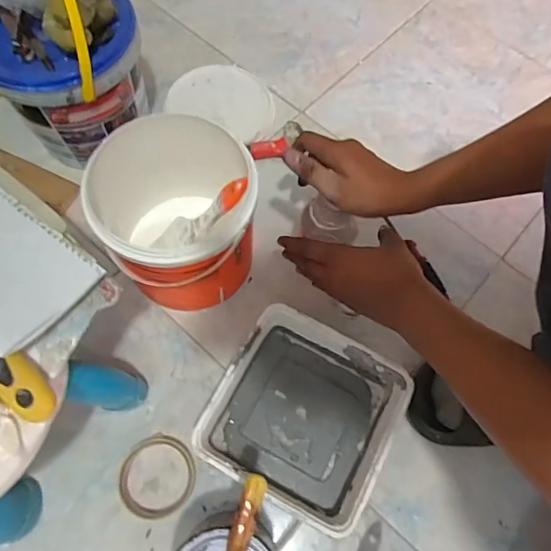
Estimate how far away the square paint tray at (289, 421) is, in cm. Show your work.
Edge pixels: (223, 374), (381, 466)
True size ≈ 22.1 cm
Size in the image = √((381 - 223)² + (466 - 374)²) = 183 px
Focal length ≈ 450 px
Distance = focal length × true size / size in the image = 450 × 22.1 / 183 = 54.3 cm
